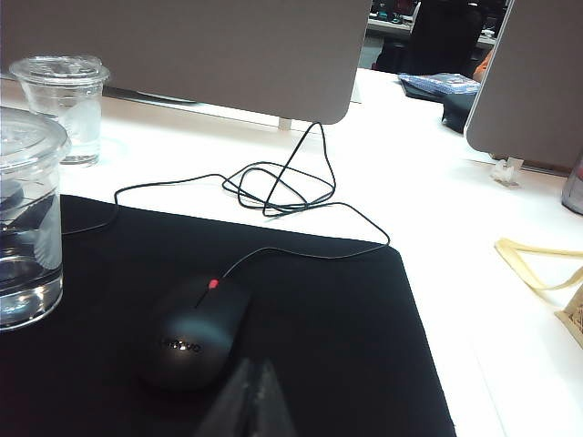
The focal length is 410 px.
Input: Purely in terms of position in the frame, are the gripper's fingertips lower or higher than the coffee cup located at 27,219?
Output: Lower.
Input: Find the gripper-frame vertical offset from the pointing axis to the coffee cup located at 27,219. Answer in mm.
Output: 46 millimetres down.
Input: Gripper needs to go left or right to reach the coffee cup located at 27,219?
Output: Left.
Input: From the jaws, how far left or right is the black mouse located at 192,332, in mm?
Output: 58 millimetres left.
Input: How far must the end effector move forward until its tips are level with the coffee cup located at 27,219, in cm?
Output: 13.9 centimetres.
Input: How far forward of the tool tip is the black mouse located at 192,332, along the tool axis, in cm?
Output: 11.8 centimetres.
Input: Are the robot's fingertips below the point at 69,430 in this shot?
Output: No.
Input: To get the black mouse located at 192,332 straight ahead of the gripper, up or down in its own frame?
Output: Down.
